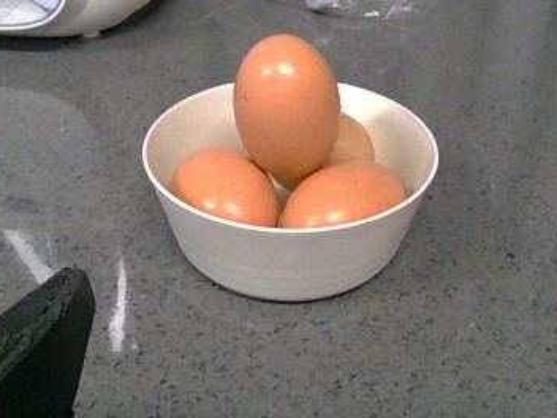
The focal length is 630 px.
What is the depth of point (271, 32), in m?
0.495
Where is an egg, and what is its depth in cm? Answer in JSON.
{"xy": [217, 179], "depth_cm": 24.4}
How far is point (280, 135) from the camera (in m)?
0.239
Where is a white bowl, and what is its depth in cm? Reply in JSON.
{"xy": [260, 262], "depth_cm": 22.0}
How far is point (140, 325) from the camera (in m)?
0.233
